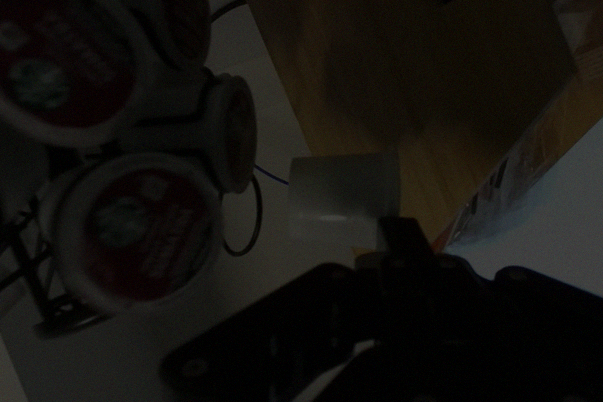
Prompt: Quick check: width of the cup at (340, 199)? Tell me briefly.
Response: 4.8 cm

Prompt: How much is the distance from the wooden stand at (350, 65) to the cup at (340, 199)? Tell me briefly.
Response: Around 11.4 cm.

